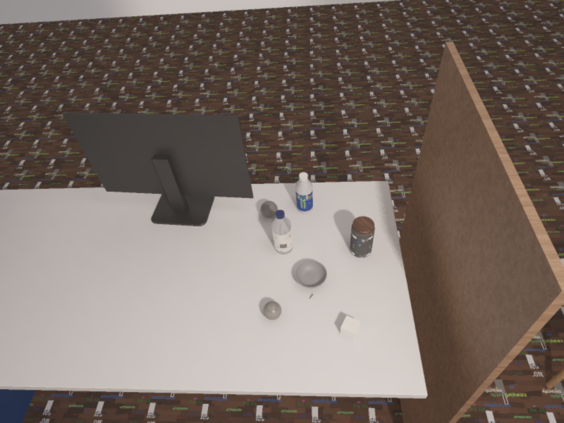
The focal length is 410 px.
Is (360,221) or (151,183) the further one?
(151,183)

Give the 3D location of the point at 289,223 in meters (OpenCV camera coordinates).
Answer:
(0.024, 0.038, 1.315)

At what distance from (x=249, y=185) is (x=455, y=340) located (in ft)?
2.639

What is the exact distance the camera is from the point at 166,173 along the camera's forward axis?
4.575 feet

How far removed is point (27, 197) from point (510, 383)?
2352 mm

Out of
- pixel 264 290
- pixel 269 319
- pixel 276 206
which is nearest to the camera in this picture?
pixel 269 319

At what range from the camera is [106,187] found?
1540 mm

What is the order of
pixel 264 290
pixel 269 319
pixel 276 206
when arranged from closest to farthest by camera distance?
pixel 269 319 → pixel 264 290 → pixel 276 206

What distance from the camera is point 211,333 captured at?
122.5 centimetres

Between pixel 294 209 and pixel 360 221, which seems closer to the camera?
pixel 360 221

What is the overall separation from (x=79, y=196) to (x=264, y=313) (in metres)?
0.975

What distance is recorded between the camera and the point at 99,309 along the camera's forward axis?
131.1 centimetres

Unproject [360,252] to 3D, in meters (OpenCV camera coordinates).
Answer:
(0.259, 0.133, 1.334)

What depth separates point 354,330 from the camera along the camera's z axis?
1153 millimetres

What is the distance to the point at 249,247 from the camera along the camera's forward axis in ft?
4.695

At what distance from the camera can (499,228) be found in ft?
2.804

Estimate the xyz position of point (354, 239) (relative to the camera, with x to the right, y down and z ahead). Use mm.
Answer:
(234, 89, 1301)

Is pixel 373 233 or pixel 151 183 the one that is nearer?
pixel 373 233

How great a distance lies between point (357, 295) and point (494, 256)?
1.580 ft

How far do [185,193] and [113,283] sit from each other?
399mm

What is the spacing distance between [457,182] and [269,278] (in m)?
0.645

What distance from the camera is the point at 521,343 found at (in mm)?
788

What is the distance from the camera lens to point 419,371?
1108 mm
